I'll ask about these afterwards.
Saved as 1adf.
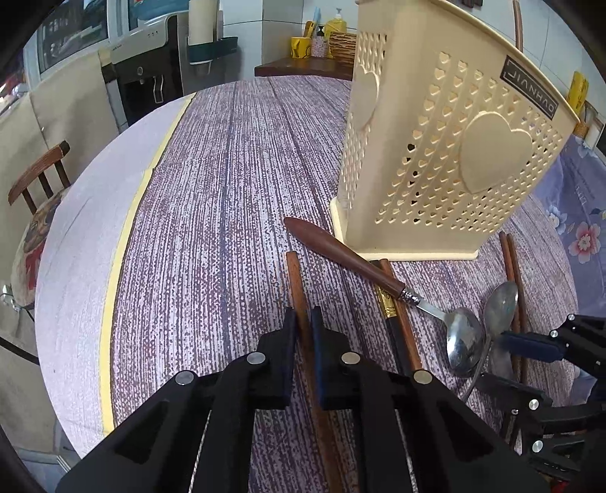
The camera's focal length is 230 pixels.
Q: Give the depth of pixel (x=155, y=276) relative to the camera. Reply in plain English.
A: Close to 138mm.
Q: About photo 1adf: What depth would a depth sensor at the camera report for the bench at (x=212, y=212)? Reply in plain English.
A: It's 173mm away.
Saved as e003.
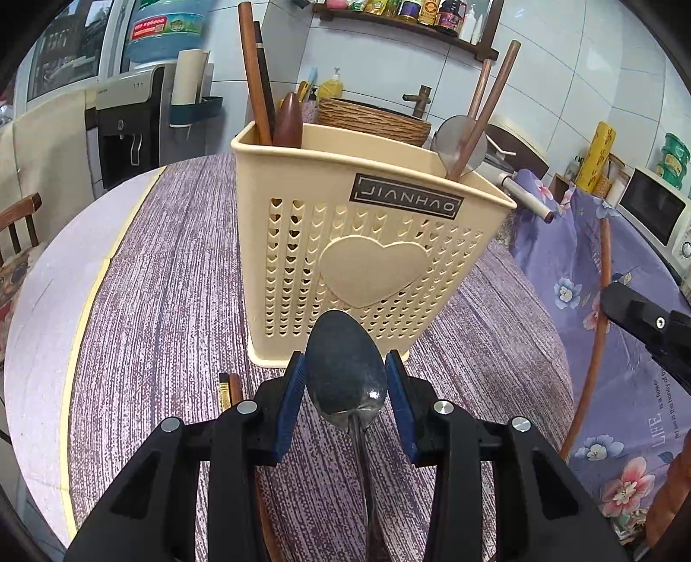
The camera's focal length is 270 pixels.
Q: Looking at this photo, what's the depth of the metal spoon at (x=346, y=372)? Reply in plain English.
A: It's 109mm away.
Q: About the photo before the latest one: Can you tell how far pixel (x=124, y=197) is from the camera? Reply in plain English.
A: 180mm, roughly.
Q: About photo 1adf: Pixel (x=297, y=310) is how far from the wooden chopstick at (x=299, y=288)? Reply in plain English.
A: Somewhere around 14mm.
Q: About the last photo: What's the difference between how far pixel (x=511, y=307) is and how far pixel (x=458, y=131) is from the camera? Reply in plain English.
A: Pixel (x=511, y=307) sits 182mm further back.
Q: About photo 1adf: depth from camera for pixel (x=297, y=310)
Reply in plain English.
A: Roughly 131mm from the viewpoint.
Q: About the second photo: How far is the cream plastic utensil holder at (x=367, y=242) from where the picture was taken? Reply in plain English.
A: Roughly 119mm.
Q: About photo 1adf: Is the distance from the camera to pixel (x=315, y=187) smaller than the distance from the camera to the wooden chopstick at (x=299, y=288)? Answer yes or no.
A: No.
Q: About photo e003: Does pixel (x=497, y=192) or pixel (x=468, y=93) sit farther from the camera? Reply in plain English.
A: It would be pixel (x=468, y=93).
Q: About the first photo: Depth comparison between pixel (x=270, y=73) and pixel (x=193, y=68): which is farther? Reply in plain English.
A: Pixel (x=270, y=73) is the more distant one.
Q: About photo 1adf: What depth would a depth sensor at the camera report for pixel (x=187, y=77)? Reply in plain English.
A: 498mm or so.
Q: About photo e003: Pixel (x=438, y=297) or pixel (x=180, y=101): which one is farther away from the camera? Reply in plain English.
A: Farther: pixel (x=180, y=101)
